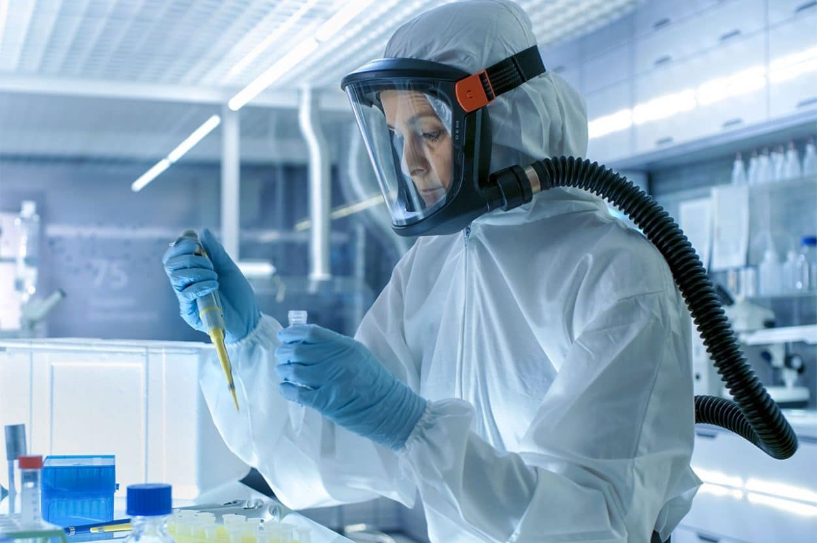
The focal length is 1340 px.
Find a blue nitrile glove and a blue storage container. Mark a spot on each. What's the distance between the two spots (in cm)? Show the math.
Blue nitrile glove: pixel (346, 383), depth: about 142.5 cm
Blue storage container: pixel (78, 489), depth: about 164.7 cm
Gap across the image: about 37.0 cm
Depth gap = 164.7 - 142.5 = 22.2 cm
Total distance = sqrt(gap across the image^2 + depth gap^2) = sqrt(37.0^2 + 22.2^2) = 43.1 cm
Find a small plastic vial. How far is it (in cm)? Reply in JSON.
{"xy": [30, 490], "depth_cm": 137.8}
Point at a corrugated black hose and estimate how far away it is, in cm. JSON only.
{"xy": [692, 287], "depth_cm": 158.8}
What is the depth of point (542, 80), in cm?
166.7
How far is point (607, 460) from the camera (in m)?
1.450
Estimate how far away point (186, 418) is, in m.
1.975
